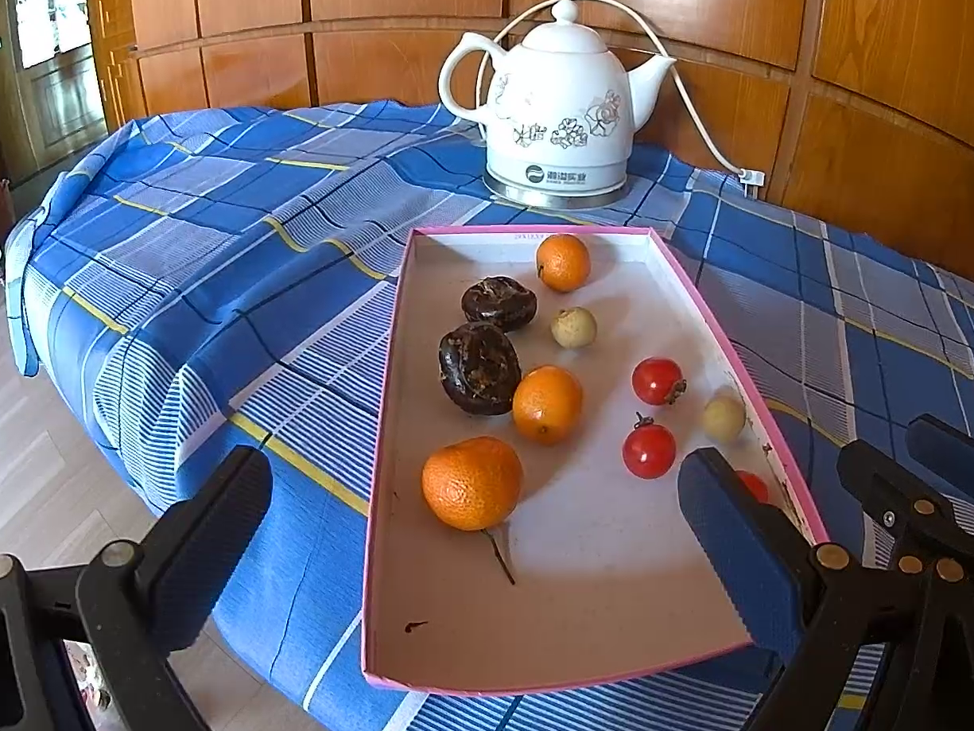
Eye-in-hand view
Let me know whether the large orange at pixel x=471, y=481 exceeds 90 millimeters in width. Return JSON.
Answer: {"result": false}
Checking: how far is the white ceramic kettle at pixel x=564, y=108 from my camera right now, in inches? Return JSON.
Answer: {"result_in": 15.8}
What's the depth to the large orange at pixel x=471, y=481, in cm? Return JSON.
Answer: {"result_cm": 17.7}
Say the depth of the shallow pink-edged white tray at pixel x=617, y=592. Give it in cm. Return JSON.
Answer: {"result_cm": 16.9}
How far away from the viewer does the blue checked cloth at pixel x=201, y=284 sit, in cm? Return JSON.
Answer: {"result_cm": 32.8}
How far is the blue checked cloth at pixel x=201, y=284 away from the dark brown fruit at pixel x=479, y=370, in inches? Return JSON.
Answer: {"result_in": 9.1}
